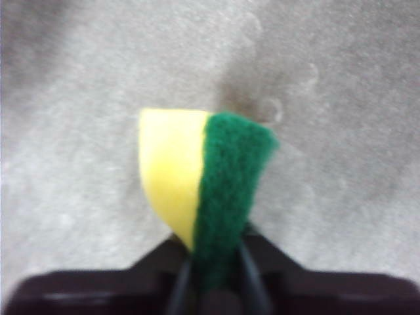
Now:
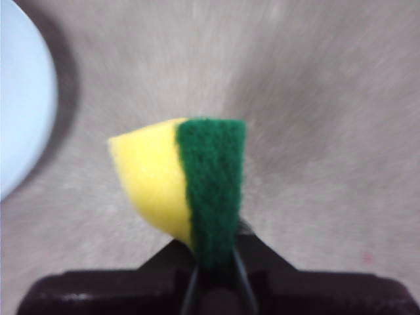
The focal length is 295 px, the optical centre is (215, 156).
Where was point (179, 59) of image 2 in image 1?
out of view
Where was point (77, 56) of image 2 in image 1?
out of view
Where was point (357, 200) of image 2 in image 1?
out of view
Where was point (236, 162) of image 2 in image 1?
moved
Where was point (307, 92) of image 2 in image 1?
out of view
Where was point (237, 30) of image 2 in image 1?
out of view
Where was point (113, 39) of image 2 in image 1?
out of view
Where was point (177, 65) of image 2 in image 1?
out of view
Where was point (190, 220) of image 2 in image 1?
moved
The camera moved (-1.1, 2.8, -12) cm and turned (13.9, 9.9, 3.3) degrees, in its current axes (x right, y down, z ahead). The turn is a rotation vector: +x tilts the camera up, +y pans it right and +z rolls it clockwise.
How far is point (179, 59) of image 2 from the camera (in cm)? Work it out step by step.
Match in image 1: out of view, so can't triangulate
Depth ~ 26.5 cm
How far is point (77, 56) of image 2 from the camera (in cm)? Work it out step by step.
Match in image 1: out of view, so can't triangulate
Depth ~ 25.1 cm
